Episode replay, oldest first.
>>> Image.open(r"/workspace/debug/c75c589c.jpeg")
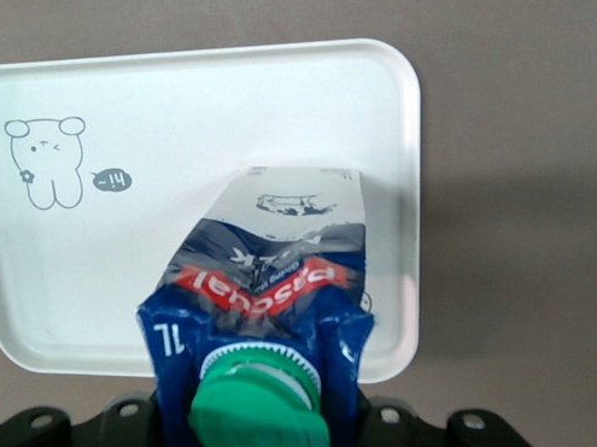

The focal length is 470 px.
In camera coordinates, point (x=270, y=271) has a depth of five inches.
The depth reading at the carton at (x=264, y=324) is five inches.
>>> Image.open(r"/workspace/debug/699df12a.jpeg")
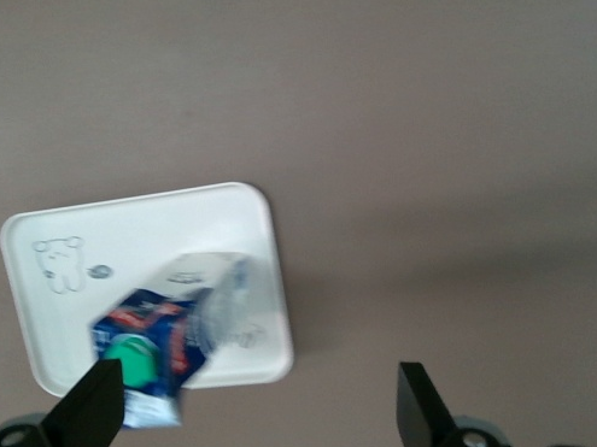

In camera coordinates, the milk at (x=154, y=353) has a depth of twelve inches.
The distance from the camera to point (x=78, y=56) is nineteen inches.
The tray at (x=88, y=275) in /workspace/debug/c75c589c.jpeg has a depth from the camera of thirteen inches.
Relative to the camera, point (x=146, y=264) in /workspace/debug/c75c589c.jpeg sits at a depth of thirteen inches.
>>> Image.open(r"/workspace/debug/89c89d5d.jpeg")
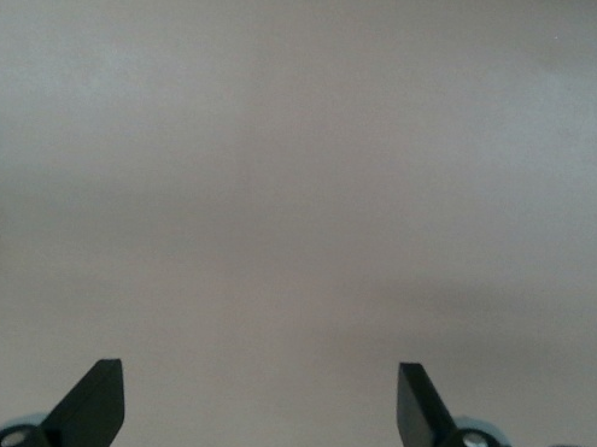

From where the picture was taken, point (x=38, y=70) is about twenty-one inches away.
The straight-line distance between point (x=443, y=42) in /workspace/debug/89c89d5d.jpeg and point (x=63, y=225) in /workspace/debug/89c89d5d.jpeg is twenty inches.
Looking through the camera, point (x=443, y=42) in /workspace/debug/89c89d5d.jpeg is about twenty-two inches away.
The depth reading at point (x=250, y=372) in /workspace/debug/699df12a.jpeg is twenty inches.
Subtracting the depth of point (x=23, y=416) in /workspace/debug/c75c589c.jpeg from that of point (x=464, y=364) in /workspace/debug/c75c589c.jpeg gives eight inches.
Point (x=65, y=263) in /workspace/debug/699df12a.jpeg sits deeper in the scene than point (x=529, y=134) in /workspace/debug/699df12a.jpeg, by three inches.
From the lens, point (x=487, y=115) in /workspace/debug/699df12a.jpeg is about eighteen inches away.
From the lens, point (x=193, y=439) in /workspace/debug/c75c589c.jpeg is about four inches away.
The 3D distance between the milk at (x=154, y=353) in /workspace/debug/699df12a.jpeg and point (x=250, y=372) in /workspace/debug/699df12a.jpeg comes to nine inches.
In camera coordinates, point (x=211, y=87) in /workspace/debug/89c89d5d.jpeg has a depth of twenty-two inches.
